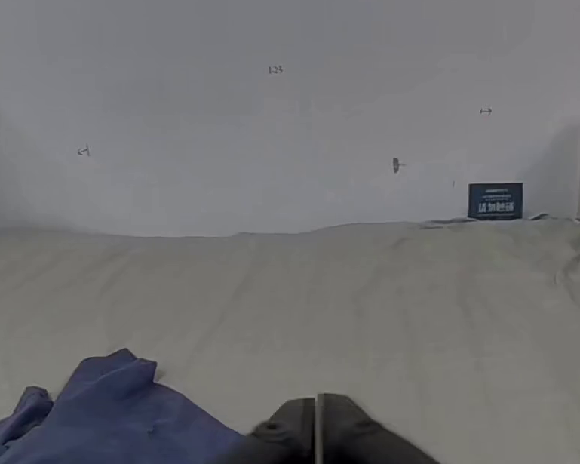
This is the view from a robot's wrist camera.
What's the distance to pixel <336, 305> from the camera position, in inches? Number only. 27.9
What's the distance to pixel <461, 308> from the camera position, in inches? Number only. 25.8
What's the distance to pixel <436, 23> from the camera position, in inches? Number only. 42.2
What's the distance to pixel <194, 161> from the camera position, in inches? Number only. 49.0
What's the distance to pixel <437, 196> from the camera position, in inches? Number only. 47.2
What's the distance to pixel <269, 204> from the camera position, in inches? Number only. 49.4
